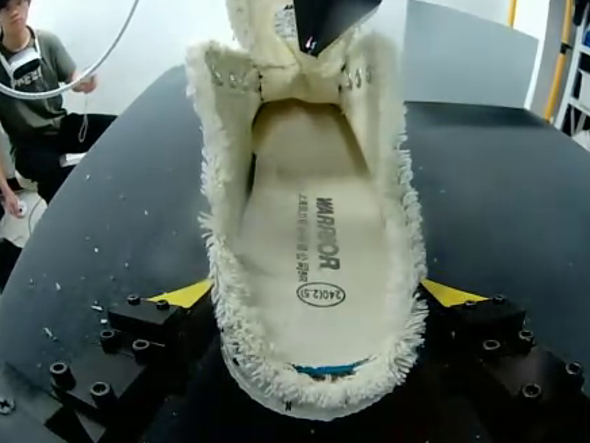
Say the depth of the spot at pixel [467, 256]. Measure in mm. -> 142
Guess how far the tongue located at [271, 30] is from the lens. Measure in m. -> 0.157
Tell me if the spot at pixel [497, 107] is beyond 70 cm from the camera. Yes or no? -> no
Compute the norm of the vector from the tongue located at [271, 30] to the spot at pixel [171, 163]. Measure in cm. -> 13.4
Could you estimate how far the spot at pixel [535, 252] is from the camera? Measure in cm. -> 13.7
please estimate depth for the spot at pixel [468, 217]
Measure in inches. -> 6.6
